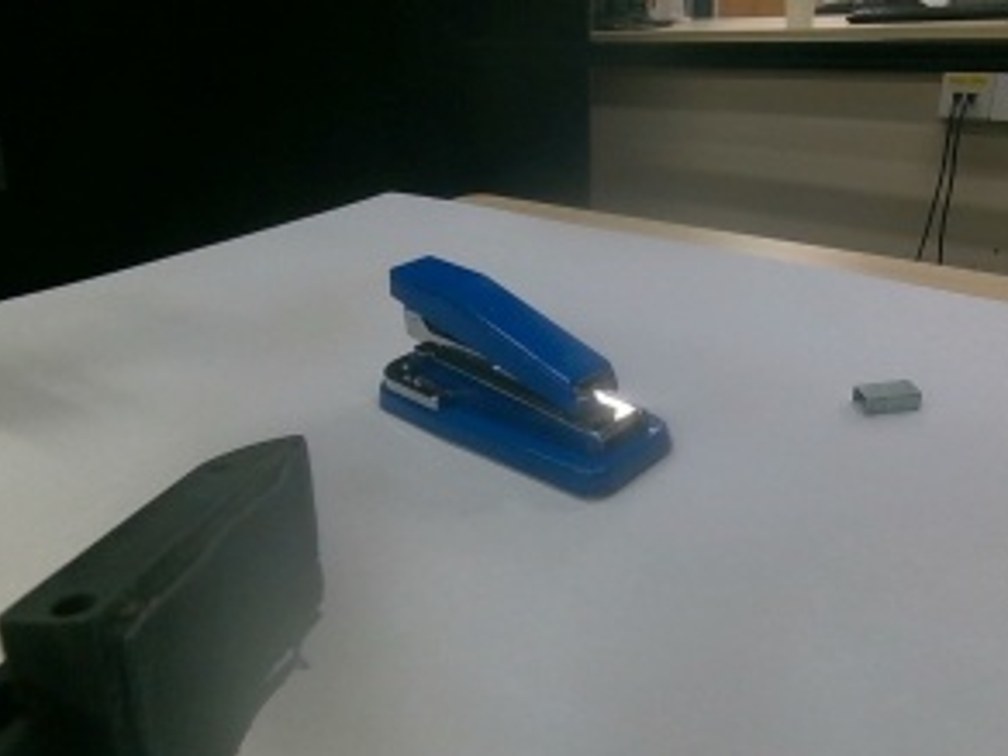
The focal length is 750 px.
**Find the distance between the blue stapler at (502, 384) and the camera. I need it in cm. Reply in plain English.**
Depth: 29.5 cm.

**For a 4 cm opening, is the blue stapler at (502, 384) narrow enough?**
nope

